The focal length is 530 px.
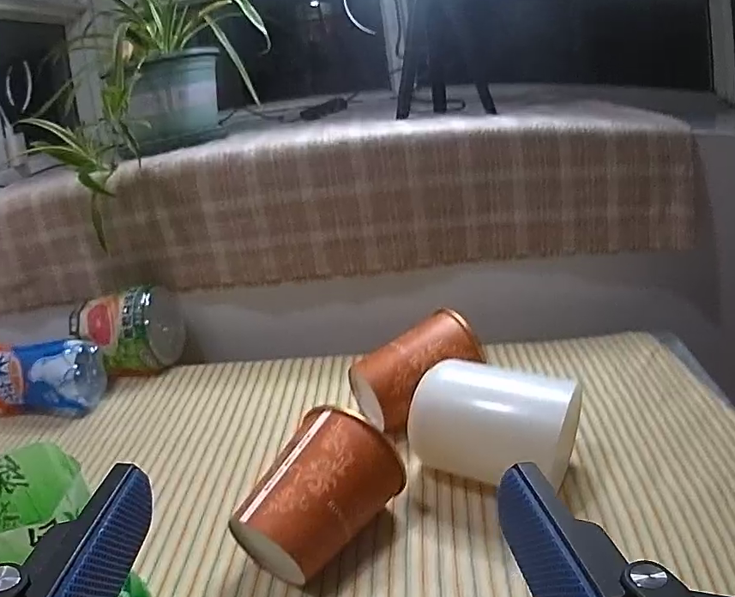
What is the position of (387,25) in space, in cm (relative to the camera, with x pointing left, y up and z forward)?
(-5.4, 61.8, 108.2)

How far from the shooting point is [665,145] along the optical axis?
0.440 metres

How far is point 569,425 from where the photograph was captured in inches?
11.27

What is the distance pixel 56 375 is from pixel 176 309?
0.143 m

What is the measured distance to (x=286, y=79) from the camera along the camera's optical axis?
116.7cm

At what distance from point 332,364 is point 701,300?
0.418m

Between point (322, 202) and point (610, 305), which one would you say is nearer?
point (322, 202)

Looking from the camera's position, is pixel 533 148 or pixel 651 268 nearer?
pixel 533 148

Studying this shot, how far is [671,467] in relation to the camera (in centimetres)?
29.9

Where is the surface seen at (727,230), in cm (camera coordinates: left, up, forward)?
(-39.6, 7.9, 47.7)

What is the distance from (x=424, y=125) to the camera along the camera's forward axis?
18.18 inches

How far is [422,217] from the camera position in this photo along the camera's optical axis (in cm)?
47.5

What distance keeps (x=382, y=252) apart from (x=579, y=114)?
25.8 centimetres

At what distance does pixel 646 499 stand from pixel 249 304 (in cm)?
39.1

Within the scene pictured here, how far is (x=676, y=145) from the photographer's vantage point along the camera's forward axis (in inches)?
17.26

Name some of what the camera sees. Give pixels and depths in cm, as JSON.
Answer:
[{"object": "potted plant", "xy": [163, 83], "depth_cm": 53.5}, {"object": "green cup", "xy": [26, 503], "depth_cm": 18.8}, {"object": "white cup", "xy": [495, 431], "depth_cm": 28.2}]

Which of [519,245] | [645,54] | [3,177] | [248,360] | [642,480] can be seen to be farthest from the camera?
[645,54]

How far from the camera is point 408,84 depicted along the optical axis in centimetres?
51.7
